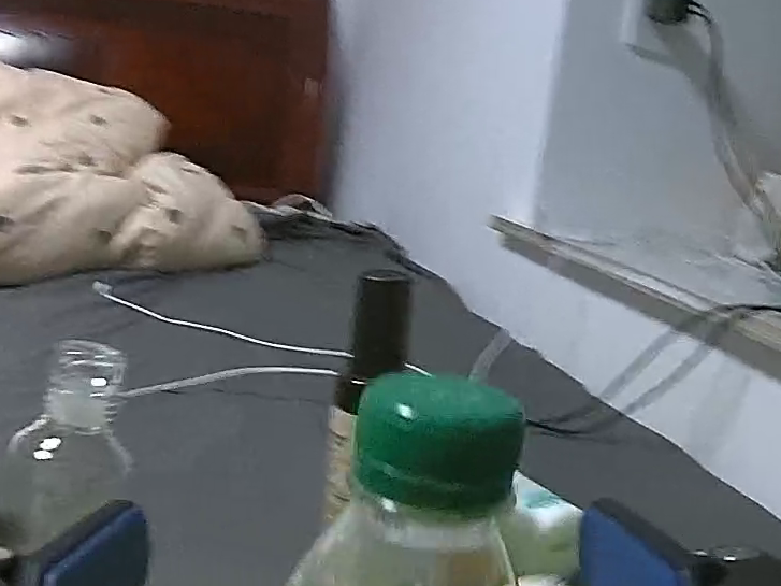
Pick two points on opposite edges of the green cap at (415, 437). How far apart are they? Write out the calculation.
Real size ≈ 3.0 cm
Opposite edges: (357, 426), (519, 458)
Apparent size = √((519 − 357)² + (458 − 426)²) = 165 px
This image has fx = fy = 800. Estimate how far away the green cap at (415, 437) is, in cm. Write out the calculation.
Depth = focal length × real size / apparent size = 800 × 3.0 / 165 = 14.5 cm
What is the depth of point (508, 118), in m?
1.228
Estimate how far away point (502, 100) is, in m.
1.256
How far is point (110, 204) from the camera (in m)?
1.124
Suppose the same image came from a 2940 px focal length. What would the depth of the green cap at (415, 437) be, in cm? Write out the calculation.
Depth = focal length × real size / apparent size = 2940 × 3.0 / 165 = 53.5 cm
